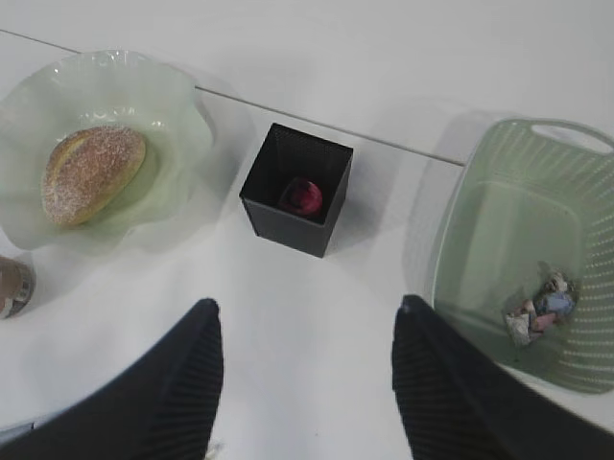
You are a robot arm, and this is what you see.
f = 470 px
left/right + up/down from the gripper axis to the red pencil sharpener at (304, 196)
6 millimetres right and 104 millimetres down

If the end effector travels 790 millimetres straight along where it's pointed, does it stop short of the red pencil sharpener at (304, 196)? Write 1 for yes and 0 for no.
0

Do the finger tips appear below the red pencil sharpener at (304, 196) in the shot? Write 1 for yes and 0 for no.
1

